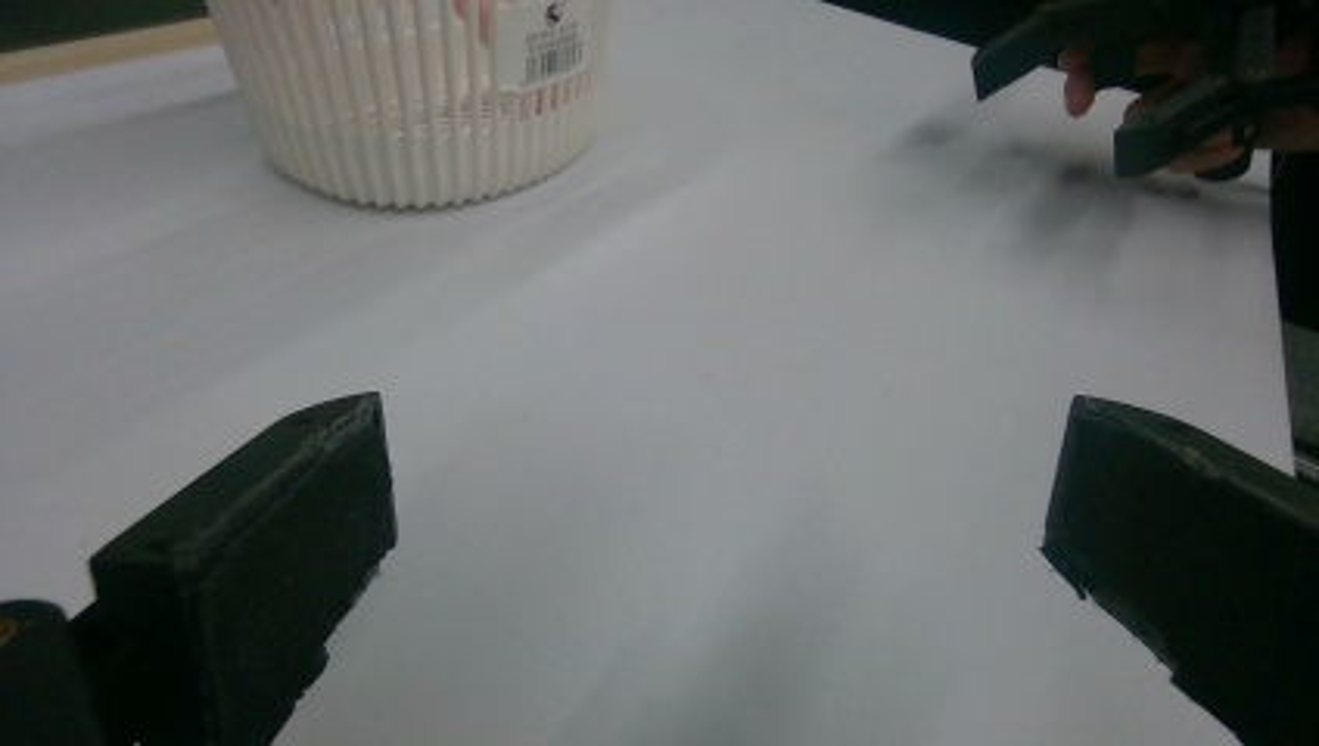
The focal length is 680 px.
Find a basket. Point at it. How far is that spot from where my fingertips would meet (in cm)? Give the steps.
Where the fingertips would meet: at (721, 411), depth ≈ 11.2 cm
Basket: at (424, 101), depth ≈ 23.0 cm
Ahead = object depth - fingertip depth = 23.0 - 11.2 = 11.8 cm
Right of the fingertips ≈ -9.0 cm
Down from the fingertips ≈ -10.0 cm
Straight-line distance = √(ahead² + right² + down²) = √(11.8² + (-9.0)² + (-10.0)²) = 17.9 cm
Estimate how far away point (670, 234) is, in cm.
27.5
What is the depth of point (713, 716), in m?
0.140
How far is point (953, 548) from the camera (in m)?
0.178
